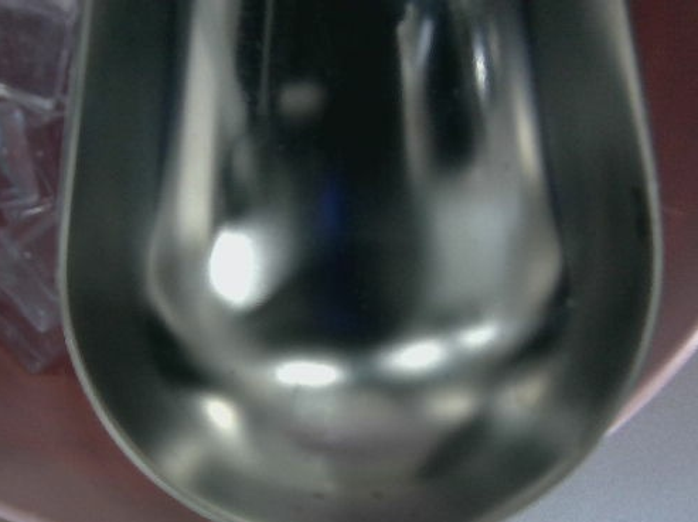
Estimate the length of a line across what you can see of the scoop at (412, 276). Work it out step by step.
True span ≈ 12.7 cm
Edge pixels: (60, 276), (660, 276)
Apparent span = 660 - 60 = 600 px
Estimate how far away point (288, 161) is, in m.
0.12
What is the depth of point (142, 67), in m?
0.13
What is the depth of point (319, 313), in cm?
12.4
